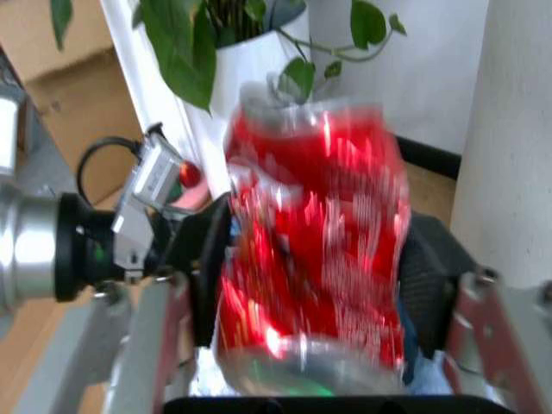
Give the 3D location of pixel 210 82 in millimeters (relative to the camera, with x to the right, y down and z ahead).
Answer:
(-115, -172, 498)

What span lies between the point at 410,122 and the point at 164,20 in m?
0.728

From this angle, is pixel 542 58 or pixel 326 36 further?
pixel 326 36

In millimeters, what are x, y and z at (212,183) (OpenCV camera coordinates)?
(-181, -58, 818)

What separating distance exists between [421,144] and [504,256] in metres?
0.625

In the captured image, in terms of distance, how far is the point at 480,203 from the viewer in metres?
0.333

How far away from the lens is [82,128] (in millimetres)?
1005

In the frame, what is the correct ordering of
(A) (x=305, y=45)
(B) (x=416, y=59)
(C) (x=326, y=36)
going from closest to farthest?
(A) (x=305, y=45)
(B) (x=416, y=59)
(C) (x=326, y=36)

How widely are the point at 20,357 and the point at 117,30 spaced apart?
30.48 inches

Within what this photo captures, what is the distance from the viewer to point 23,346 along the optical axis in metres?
0.784

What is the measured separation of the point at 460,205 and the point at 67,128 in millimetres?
1178

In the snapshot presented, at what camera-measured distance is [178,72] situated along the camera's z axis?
1.701 feet

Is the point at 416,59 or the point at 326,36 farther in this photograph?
the point at 326,36

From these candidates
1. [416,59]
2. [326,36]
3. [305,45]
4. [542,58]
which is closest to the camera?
[542,58]

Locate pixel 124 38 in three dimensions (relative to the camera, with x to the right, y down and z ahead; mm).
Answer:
(-491, -422, 901)

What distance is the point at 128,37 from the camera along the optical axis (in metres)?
0.903

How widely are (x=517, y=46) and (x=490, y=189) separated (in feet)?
0.373

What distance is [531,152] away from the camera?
0.818 feet

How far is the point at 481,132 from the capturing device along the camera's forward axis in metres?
0.324

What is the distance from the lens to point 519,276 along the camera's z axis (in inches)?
11.26

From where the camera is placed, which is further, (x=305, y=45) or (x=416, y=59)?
(x=416, y=59)

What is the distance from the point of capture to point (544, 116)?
0.232 meters

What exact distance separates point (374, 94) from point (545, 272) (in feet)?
2.421
